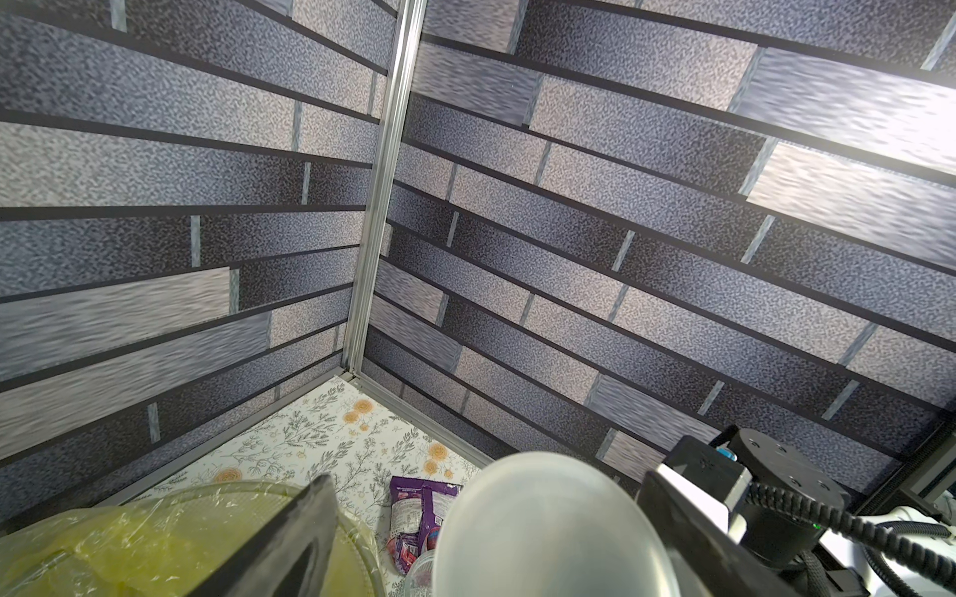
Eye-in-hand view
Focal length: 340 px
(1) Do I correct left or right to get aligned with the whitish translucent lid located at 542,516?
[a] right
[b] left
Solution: a
